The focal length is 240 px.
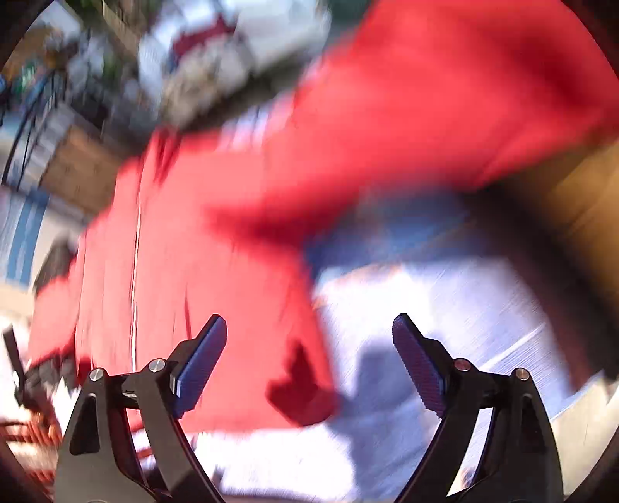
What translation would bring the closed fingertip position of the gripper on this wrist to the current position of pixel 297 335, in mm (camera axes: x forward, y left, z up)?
(116, 14, -53)

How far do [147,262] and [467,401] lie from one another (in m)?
0.437

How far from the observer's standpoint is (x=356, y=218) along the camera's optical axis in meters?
0.319

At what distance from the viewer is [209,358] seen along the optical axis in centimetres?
9.6

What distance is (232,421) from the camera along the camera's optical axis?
0.738 ft

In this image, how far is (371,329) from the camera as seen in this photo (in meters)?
0.266

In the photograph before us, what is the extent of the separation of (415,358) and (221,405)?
0.823 ft

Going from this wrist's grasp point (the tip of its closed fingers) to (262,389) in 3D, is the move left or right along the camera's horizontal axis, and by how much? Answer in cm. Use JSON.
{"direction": "left", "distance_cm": 5.2}

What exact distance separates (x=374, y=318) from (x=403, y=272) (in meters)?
0.066

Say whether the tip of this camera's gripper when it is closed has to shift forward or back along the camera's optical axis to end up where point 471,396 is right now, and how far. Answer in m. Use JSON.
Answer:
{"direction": "back", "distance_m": 0.076}

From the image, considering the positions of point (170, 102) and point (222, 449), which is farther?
point (170, 102)

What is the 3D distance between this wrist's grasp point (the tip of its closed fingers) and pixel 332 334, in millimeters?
163

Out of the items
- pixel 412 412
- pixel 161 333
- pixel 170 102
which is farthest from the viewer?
pixel 170 102

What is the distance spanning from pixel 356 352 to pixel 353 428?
0.098 meters

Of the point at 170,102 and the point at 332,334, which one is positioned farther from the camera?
the point at 170,102

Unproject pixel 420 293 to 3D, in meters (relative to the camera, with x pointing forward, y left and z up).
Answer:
(0.264, -0.134, -0.051)

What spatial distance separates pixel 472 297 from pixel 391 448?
21.2 cm

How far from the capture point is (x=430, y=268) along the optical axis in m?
0.271

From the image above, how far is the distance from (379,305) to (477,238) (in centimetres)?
16.4

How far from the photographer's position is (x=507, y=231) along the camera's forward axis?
0.246m

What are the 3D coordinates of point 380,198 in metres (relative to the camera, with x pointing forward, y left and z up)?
(0.319, -0.099, 0.074)

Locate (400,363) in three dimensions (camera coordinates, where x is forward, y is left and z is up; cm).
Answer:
(24.1, -10.6, -13.0)

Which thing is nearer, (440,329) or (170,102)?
(440,329)

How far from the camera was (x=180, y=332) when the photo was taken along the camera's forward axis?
285mm

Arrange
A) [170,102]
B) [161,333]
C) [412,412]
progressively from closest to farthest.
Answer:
[412,412], [161,333], [170,102]

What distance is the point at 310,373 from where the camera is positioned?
22.7 cm

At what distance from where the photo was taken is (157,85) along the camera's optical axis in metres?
1.009
